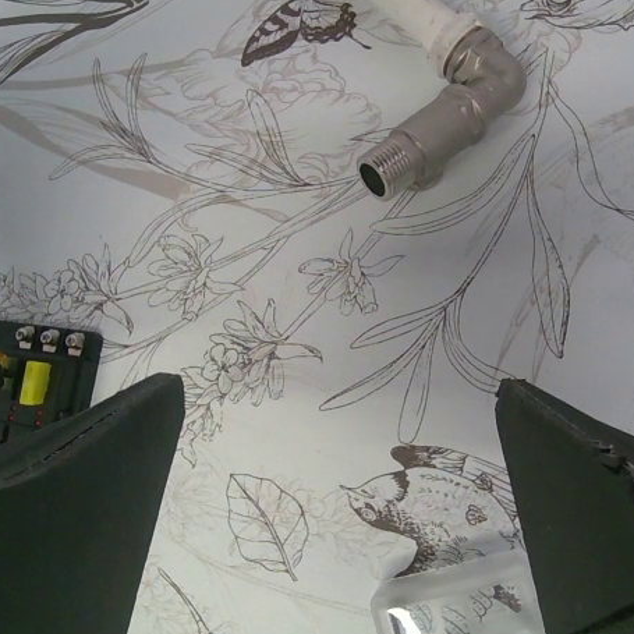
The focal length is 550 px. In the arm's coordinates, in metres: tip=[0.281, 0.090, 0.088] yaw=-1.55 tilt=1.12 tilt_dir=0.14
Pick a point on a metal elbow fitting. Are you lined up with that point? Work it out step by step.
Metal elbow fitting: at (486, 77)
Spot straight below the gripper: (383, 411)
Offset right in the image ≈ 0.051 m
Offset up in the image ≈ 0.129 m
Image right, in the arm's axes = (cos(yaw), sin(yaw)) = (cos(-1.55), sin(-1.55)) = (0.021, -1.000)
Image up, in the arm's axes = (-sin(yaw), cos(yaw)) = (1.000, 0.021)
Move = offset right · image right + offset up · image up = 0.051 · (0.021, -1.000) + 0.129 · (1.000, 0.021) = (0.130, -0.048) m
Goal = tip + move = (0.281, 0.090) + (0.130, -0.048) = (0.411, 0.042) m
Distance to move = √(0.130² + (-0.048)²) = 0.139 m
Lined up (within 0.02 m)? 0.139 ≥ 0.02, so no
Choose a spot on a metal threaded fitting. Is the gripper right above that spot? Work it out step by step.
Metal threaded fitting: at (388, 173)
Spot straight below the gripper: (383, 411)
Offset right in the image ≈ 0.012 m
Offset up in the image ≈ 0.083 m
Image right, in the arm's axes = (cos(yaw), sin(yaw)) = (cos(-1.55), sin(-1.55)) = (0.021, -1.000)
Image up, in the arm's axes = (-sin(yaw), cos(yaw)) = (1.000, 0.021)
Move = offset right · image right + offset up · image up = 0.012 · (0.021, -1.000) + 0.083 · (1.000, 0.021) = (0.083, -0.010) m
Goal = tip + move = (0.281, 0.090) + (0.083, -0.010) = (0.364, 0.080) m
Distance to move = √(0.083² + (-0.010)²) = 0.084 m
Lined up (within 0.02 m)? 0.084 ≥ 0.02, so no
